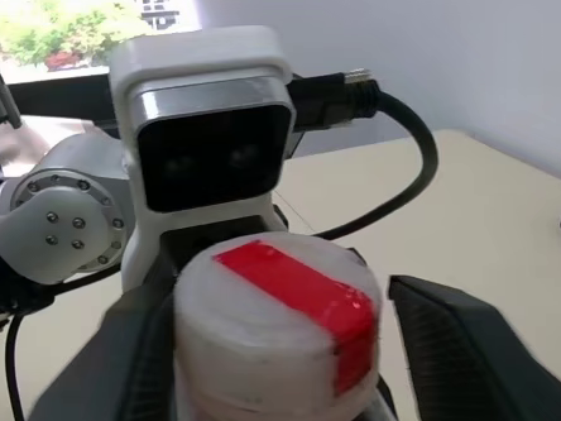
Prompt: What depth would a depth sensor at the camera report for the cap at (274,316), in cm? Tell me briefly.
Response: The cap at (274,316) sits 8.3 centimetres from the camera.

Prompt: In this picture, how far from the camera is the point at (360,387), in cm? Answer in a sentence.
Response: Judging by eye, the point at (360,387) is 8.7 centimetres from the camera.

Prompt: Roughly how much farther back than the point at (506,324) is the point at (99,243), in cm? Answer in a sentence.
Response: Behind the point at (506,324), at a greater camera distance, sits the point at (99,243), by 16.1 centimetres.

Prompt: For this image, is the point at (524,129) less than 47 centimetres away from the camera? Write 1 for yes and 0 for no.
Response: 0

